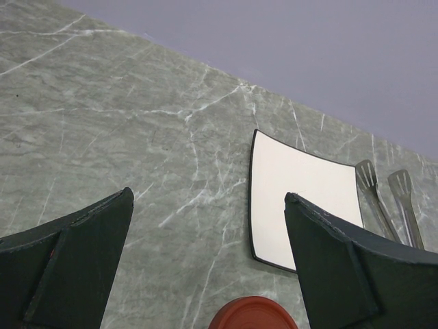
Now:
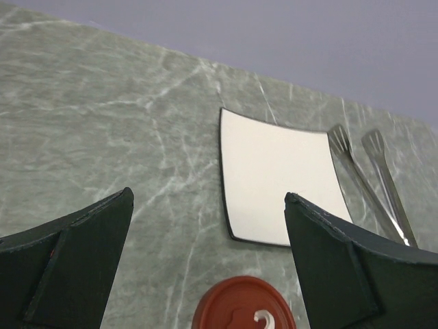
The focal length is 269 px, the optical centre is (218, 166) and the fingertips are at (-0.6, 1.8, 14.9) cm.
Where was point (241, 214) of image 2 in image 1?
[264, 234]
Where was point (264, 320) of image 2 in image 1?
out of view
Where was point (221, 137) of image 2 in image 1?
[252, 157]
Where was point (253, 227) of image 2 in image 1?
[274, 250]
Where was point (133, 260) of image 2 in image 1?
[157, 264]
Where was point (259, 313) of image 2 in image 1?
out of view
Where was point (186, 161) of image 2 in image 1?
[217, 176]
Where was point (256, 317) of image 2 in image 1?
out of view
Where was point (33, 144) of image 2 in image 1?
[81, 141]
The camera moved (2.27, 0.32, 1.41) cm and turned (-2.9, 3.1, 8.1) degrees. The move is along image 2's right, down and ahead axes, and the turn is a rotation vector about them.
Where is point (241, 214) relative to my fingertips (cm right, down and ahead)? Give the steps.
In image 1: (264, 234)
Lens distortion: small
With the camera's turn undone = (264, 234) rotated by (2.9, -3.1, -8.1) degrees = (257, 213)
Disparity in x = 257 - 241 = 16 px
Pixels from centre = 257 - 218 = 39 px
Depth = (focal length × move right - pixels from centre × move ahead) / disparity = (269 × 2.27 - 39 × 1.41) / 16 = (610.63 - 54.99) / 16 = 555.64 / 16 = 34.7 cm
Right of the camera = (x - centre x) × depth / focal length = (241 - 218) × 34.7 / 269 = 3.0 cm
Down from the camera = (y - centre y) × depth / focal length = (214 - 166) × 34.7 / 269 = 6.2 cm
Offset = (right, down, depth) - fingertips = (3.0, 6.2, 34.7) - (-0.6, 1.8, 14.9) = (3.6, 4.4, 19.8) cm
Is that point where the fingertips would close? no
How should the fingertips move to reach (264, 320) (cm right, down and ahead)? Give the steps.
In image 1: out of view, so can't triangulate
Estimated depth ≈ 28.2 cm
Right of the camera ≈ 5.0 cm
Down from the camera ≈ 16.3 cm
Offset = (right, down, depth) - fingertips = (5.0, 16.3, 28.2) - (-0.6, 1.8, 14.9) = (5.6, 14.5, 13.3) cm
Is that point where the fingertips would close? no
